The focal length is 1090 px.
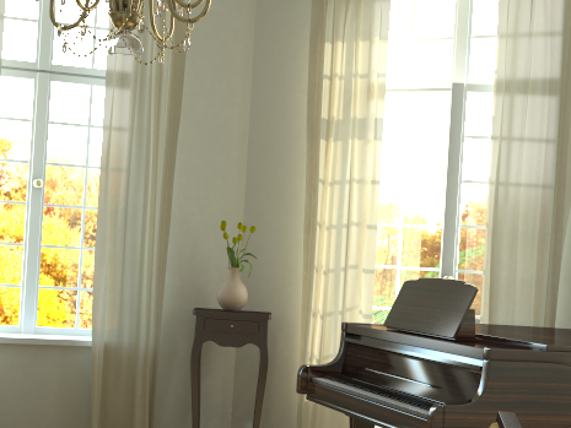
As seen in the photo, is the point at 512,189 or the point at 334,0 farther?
the point at 334,0

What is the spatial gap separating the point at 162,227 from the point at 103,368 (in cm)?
104

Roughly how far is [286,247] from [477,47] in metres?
1.85

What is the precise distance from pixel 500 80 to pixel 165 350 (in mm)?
2845

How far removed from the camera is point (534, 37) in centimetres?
684

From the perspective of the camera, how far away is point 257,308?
7.64m

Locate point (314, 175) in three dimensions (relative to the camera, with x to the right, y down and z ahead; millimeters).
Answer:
(193, -254, 7388)

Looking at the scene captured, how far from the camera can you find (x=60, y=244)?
7.56 meters

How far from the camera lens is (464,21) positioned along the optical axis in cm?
749

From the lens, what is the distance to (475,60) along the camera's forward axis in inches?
294

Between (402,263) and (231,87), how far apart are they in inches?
67.3

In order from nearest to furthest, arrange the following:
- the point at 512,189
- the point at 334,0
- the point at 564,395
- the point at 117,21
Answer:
1. the point at 117,21
2. the point at 564,395
3. the point at 512,189
4. the point at 334,0

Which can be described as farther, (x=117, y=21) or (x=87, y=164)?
(x=87, y=164)

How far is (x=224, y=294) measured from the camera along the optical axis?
727 centimetres

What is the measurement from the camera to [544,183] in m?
6.75

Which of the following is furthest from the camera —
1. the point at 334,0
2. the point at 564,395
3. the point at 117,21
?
the point at 334,0

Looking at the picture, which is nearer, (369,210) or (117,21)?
(117,21)

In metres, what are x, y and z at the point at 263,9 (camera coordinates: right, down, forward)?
(-0.16, -1.45, 7.77)

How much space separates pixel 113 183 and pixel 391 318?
239 cm

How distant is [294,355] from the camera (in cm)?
751

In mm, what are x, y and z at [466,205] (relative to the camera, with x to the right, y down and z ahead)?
(1155, -52, 7178)

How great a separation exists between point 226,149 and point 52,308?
167 cm

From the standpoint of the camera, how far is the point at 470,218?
717cm
